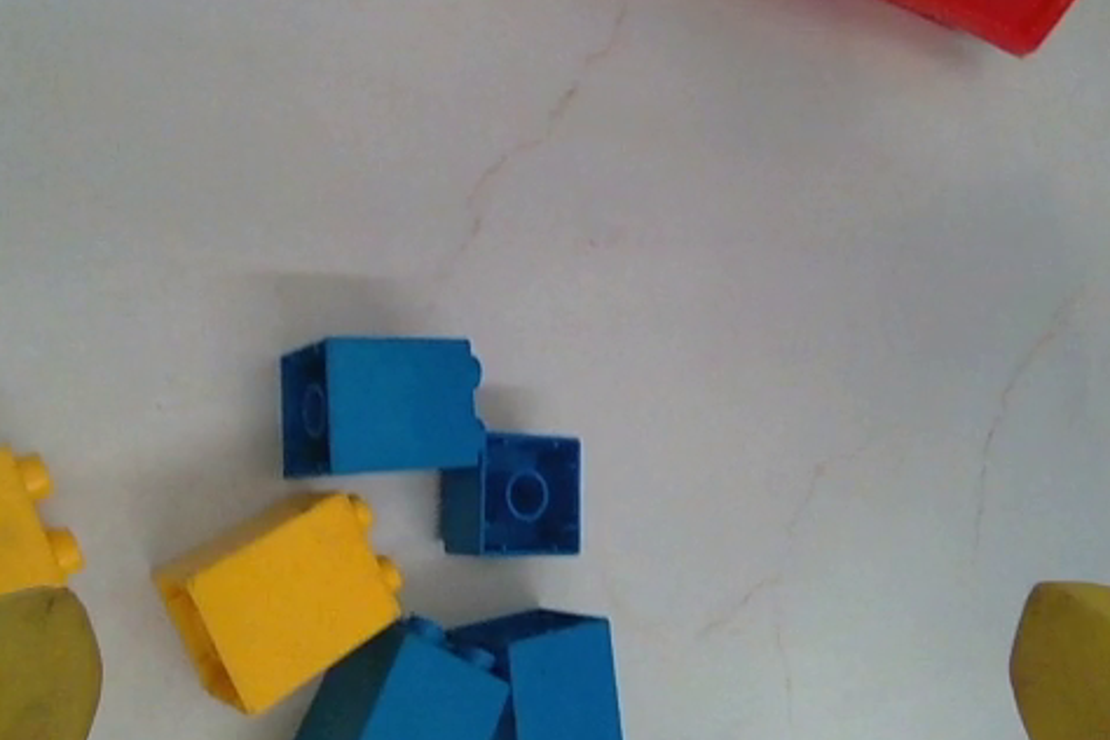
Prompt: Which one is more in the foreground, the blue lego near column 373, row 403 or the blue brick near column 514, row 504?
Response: the blue lego

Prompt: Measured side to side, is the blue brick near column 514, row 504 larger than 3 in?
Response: no

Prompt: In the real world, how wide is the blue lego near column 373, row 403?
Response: around 3.0 cm

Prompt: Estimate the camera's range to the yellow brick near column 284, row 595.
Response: around 19.3 cm

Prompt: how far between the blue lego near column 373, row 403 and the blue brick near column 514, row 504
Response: around 5.5 cm

